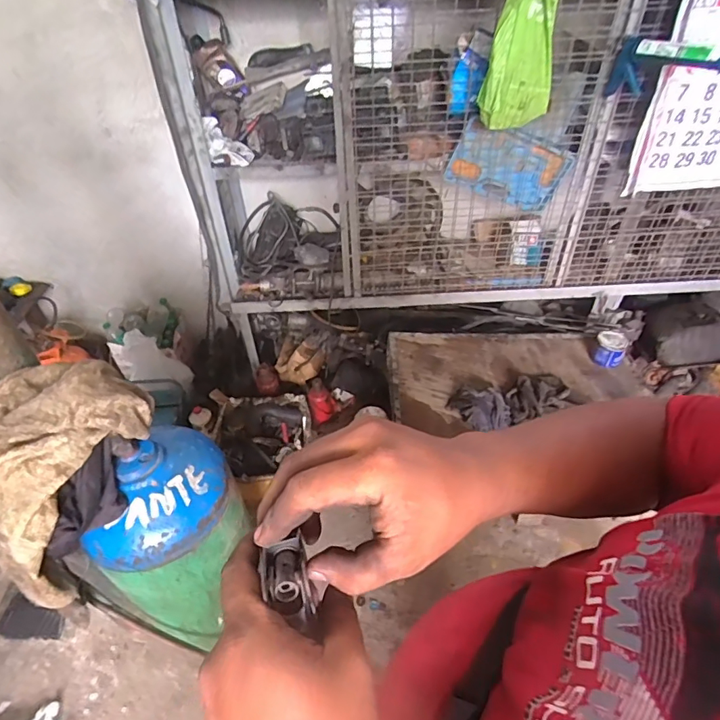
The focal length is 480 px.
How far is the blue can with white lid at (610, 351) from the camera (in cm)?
166.8
